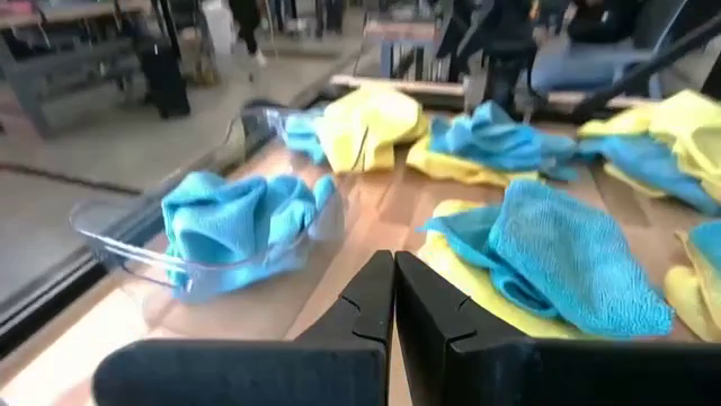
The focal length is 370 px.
(1) For this image, is point [340, 52] less than 300 centimetres away from the camera? Return a boolean.
Solution: False
(2) Can you tell how much farther the camera is from point [96, 36] than from point [354, 326]?
Solution: 306.4 centimetres
(3) Work out how far point [229, 280] is from the camera's viewpoint.
Solution: 32.0 centimetres
(4) Estimate how far from the lens point [98, 59] is.
Solution: 310.7 centimetres
(5) How far does point [366, 202] lie from the point of view of this shot?
Solution: 46.2 centimetres
(6) How long would a straight line from point [340, 52] to point [366, 202] be?
Solution: 500.6 centimetres
